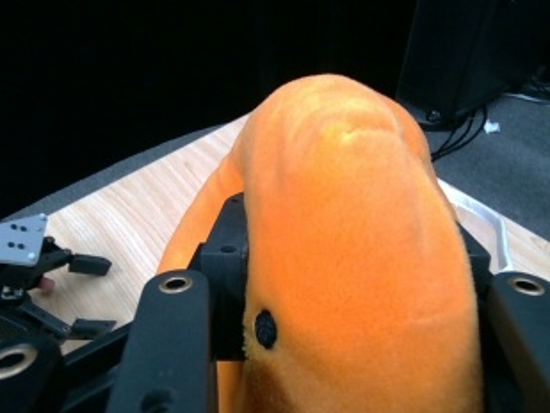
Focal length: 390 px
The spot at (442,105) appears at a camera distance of one hundred forty-nine centimetres.
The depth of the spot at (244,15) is one hundred three centimetres.
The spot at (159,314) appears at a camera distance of seven centimetres.
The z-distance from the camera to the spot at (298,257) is seven centimetres.
